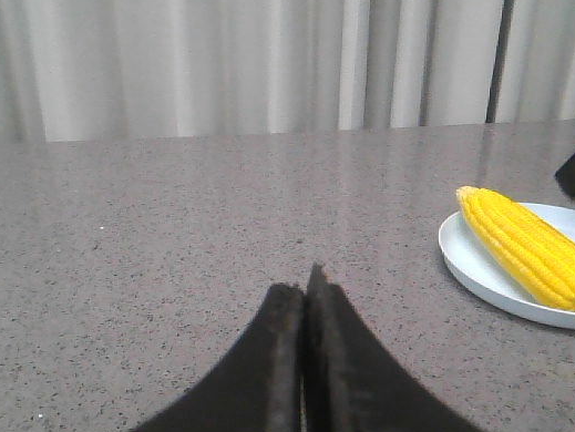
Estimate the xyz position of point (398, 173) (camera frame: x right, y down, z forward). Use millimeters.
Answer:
(136, -52, 661)

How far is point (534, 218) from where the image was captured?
444 millimetres

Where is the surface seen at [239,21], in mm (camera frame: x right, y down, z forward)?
(-66, -272, 757)

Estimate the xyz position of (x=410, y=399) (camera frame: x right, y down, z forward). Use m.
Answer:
(0.017, 0.025, 0.075)

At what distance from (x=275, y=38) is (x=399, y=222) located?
0.355 metres

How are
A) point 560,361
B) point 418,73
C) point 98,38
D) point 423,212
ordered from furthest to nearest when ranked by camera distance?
point 418,73
point 98,38
point 423,212
point 560,361

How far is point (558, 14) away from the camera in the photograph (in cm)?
81.8

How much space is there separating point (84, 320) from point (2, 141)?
0.486m

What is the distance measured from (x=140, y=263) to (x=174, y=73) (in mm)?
371

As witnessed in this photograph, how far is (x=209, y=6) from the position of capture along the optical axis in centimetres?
73.6

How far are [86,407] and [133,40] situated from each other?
559 mm

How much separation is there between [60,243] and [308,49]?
45.4 centimetres

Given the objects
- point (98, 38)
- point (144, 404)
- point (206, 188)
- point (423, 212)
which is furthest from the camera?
point (98, 38)

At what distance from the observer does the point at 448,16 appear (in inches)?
31.68

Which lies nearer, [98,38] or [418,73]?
[98,38]

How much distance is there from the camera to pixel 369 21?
2.543 feet

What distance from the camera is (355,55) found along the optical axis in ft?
2.566

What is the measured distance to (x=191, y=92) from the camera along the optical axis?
770 mm

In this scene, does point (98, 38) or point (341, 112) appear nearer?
point (98, 38)

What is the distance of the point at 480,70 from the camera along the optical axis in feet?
2.713

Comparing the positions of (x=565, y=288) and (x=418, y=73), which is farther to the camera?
(x=418, y=73)

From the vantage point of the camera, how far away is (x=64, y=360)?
362 millimetres

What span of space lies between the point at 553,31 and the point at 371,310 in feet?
2.150
